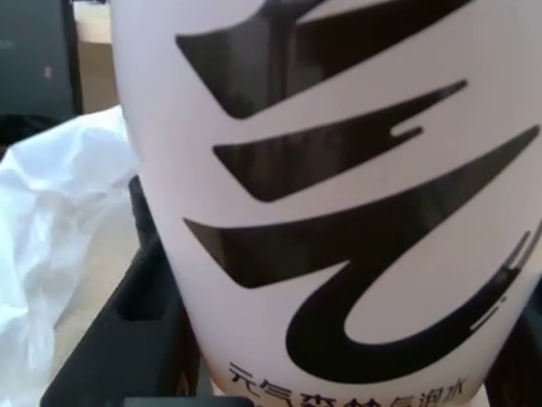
(1) I want to know how far the point at (24, 406) is from the camera.
Solution: Approximately 20.0cm
(2) What distance is the point at (42, 364) from the camera at?
Solution: Approximately 21.7cm
(3) What is the distance between the camera and the point at (107, 244)?
Solution: Approximately 25.9cm
(4) Which of the two, the point at (118, 209) or the point at (10, 132), is further from the camera?
Solution: The point at (10, 132)
(5) Please give distance of the point at (42, 364) from the point at (10, 132).
Solution: Approximately 53.0cm
(6) whats closer to the camera the point at (125, 337) or the point at (61, 218)
Solution: The point at (125, 337)
(7) How much distance lies between the point at (125, 337) and the point at (107, 244), point to point?
Solution: Approximately 19.2cm
